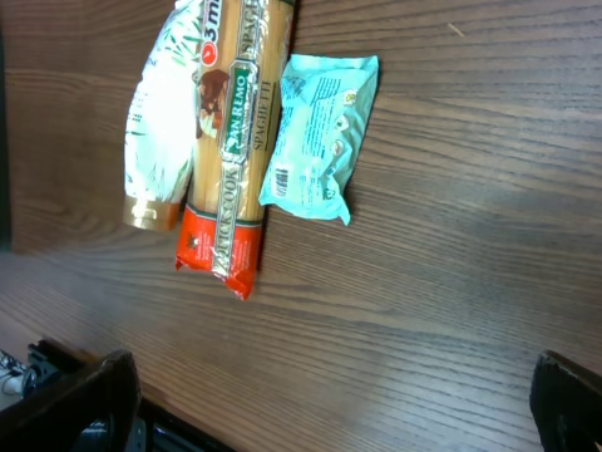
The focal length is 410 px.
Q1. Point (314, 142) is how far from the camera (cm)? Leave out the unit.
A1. 30.3

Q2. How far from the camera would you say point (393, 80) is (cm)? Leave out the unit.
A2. 29.8

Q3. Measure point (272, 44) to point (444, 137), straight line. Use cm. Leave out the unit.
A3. 15.2

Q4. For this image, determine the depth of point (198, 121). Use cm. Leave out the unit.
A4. 35.4

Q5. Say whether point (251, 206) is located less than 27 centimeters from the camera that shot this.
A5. No.

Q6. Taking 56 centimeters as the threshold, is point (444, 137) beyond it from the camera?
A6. No.

